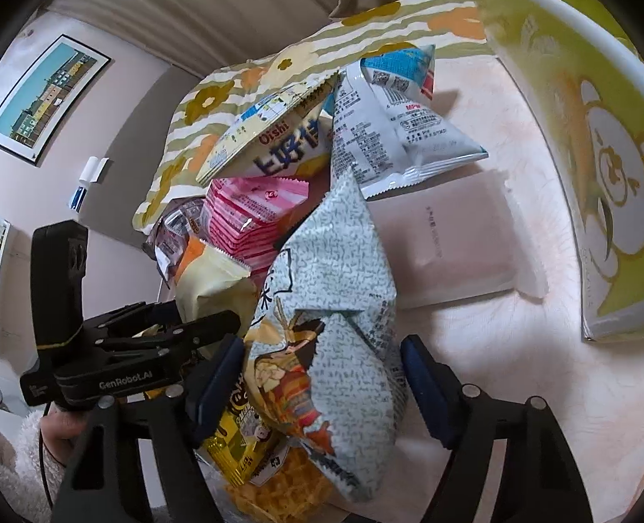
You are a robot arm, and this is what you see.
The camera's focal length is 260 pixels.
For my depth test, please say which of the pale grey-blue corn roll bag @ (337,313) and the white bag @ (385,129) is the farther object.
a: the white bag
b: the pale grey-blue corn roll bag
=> a
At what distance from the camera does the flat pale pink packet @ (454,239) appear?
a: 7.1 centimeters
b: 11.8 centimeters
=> b
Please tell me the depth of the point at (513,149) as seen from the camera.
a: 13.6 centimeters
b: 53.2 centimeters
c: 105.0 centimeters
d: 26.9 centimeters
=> a
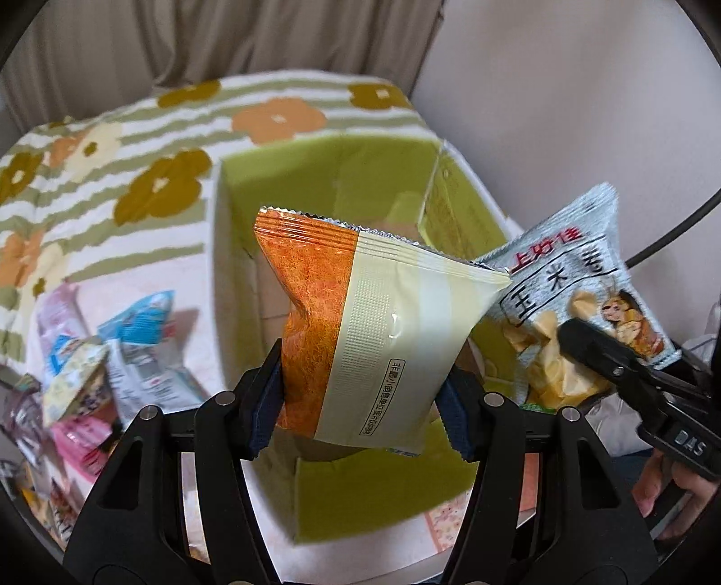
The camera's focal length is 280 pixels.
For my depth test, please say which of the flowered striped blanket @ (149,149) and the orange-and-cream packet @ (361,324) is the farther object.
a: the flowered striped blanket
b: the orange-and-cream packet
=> a
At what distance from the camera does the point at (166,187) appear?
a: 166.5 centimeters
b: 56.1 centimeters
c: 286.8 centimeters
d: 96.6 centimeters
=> b
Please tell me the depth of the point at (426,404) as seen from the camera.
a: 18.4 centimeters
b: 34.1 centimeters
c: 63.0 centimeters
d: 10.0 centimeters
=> d
